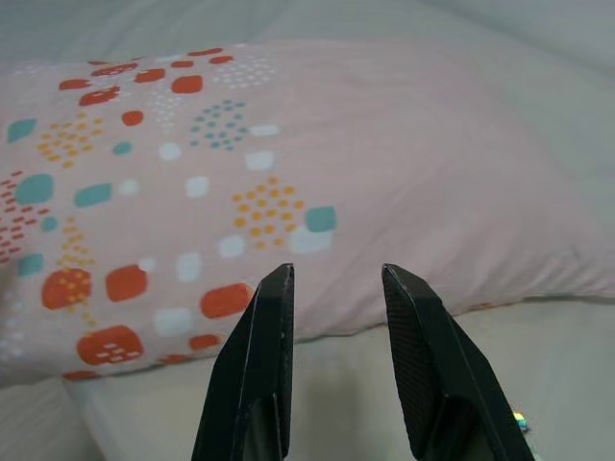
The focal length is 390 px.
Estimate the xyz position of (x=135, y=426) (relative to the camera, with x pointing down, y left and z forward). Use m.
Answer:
(0.160, 0.135, 0.309)

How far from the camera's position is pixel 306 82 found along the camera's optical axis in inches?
14.68

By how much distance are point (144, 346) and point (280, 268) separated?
23.3 cm

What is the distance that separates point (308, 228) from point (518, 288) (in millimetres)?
195

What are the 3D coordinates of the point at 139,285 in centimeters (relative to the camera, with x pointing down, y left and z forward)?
(4.4, 12.2, 28.6)

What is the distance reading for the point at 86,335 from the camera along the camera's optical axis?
0.933ft

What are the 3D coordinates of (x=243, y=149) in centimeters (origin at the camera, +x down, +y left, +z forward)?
(-6.3, 5.2, 32.4)

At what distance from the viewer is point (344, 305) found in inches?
12.25

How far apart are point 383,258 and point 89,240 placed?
8.79 inches

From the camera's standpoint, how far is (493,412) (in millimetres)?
65

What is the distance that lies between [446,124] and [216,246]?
23.2 cm

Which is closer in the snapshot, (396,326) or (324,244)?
(396,326)

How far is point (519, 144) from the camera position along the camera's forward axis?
1.191ft

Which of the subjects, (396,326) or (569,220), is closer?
(396,326)

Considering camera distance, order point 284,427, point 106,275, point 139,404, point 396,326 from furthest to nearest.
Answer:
1. point 139,404
2. point 106,275
3. point 396,326
4. point 284,427

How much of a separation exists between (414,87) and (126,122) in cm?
26.7

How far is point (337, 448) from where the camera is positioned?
11.79 inches

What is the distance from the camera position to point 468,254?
321 mm

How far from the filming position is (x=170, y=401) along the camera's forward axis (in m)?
0.318

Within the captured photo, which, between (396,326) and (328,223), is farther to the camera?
(328,223)

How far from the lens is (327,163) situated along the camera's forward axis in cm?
32.4

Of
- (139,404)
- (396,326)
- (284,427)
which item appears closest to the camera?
(284,427)

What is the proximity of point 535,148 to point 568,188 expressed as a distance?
4.7cm
